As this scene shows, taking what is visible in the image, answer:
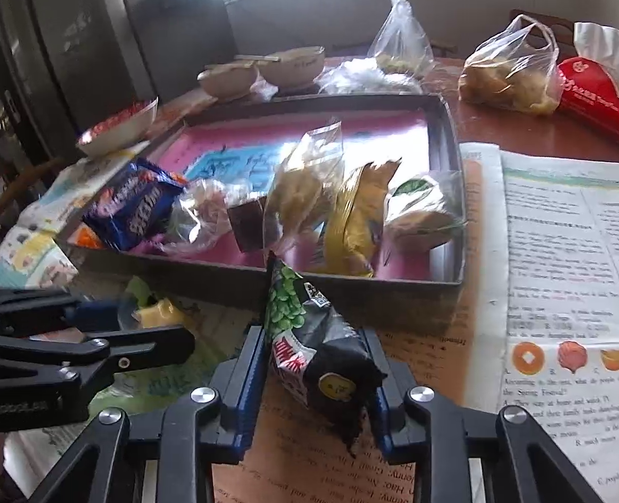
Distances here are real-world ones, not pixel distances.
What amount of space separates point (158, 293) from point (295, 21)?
4.349ft

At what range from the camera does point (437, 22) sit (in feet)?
2.985

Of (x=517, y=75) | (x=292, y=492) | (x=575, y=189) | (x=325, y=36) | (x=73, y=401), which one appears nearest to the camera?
(x=73, y=401)

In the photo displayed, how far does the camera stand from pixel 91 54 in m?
0.700

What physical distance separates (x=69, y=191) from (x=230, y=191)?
39.0 cm

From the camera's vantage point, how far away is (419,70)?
1.281ft

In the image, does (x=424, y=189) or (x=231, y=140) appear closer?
(x=424, y=189)

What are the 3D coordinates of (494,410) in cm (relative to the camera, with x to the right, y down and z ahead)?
(8.0, 6.9, 10.7)

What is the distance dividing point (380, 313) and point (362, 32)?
129.5cm

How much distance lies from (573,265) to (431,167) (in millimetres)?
124

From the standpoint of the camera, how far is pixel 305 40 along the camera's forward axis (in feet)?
3.688

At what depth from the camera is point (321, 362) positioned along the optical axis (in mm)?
92

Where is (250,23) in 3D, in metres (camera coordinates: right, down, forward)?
(-0.260, -0.994, 1.104)

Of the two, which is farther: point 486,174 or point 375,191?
point 486,174

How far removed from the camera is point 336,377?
9.1cm

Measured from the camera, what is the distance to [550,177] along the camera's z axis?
0.204m

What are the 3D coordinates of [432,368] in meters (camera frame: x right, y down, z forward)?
(0.056, 0.053, 0.128)

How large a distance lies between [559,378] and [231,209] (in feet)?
0.634

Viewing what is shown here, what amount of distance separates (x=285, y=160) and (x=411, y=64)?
0.363 m

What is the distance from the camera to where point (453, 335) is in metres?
0.138

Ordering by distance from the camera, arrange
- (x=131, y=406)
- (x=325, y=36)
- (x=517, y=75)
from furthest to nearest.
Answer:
(x=325, y=36) > (x=517, y=75) > (x=131, y=406)

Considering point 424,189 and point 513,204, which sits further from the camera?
point 513,204

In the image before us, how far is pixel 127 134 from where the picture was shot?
421mm
